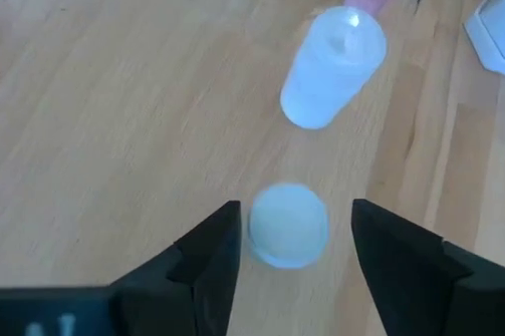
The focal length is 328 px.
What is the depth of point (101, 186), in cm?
15.7
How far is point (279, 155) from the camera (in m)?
0.17
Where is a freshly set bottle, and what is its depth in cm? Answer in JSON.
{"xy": [289, 224], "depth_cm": 10.3}
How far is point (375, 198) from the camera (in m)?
0.33
